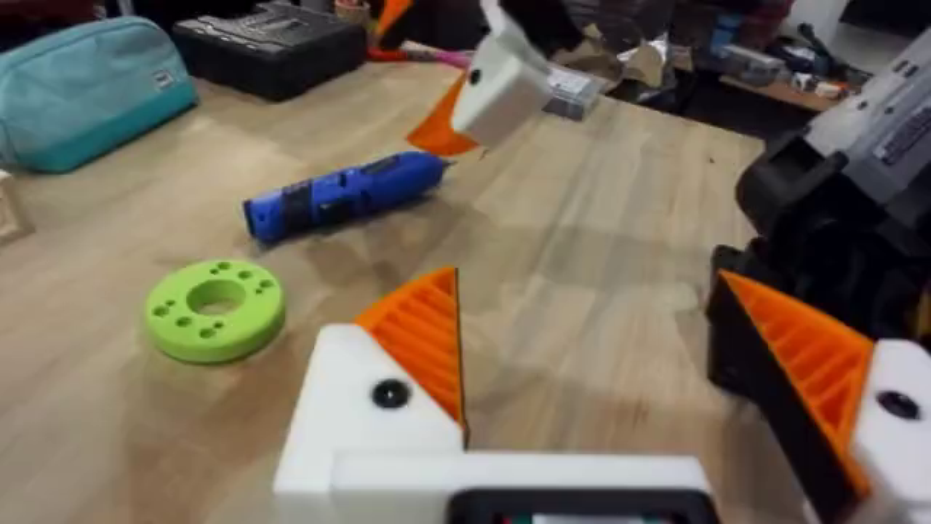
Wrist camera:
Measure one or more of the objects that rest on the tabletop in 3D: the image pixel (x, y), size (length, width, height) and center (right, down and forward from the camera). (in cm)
green round disc: [208, 312], [8.5, 8.0, 2.1], [-17.2, 3.7, 36.8] cm

